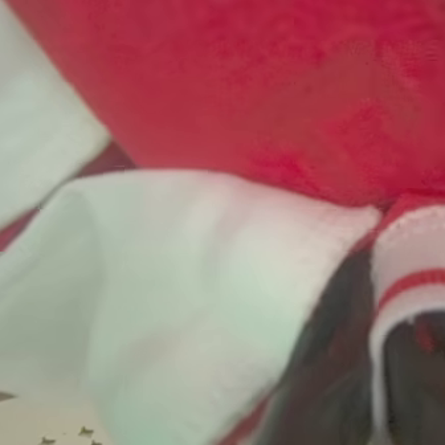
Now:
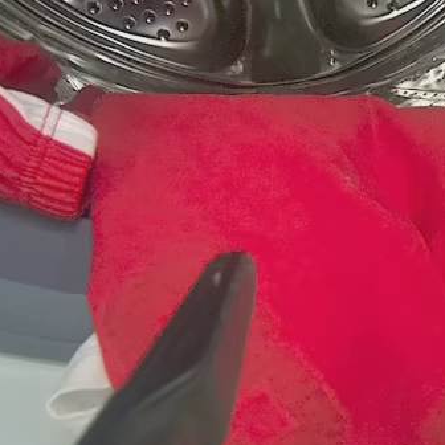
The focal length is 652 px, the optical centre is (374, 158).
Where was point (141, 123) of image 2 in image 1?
out of view
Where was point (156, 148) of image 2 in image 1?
out of view
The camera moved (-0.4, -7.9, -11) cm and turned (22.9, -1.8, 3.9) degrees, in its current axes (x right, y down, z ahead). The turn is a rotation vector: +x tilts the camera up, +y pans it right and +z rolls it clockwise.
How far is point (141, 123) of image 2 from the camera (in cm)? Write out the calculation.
Match in image 1: out of view, so can't triangulate
Depth: about 22.4 cm
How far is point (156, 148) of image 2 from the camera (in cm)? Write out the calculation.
Match in image 1: out of view, so can't triangulate
Depth: about 21.5 cm
